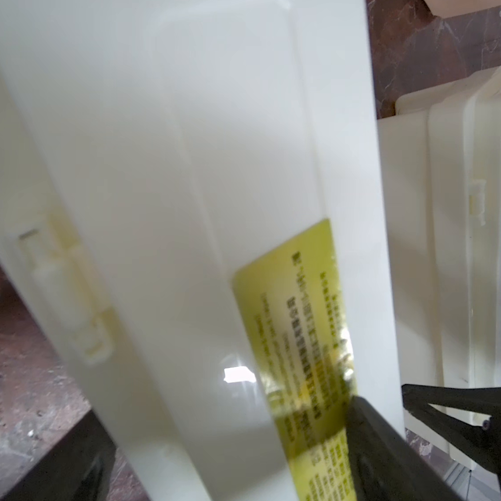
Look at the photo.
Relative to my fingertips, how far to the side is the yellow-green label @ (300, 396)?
Right: 2 cm.
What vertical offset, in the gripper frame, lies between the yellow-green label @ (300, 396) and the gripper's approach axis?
Up: 2 cm.
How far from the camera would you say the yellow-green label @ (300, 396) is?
Approximately 8 cm.
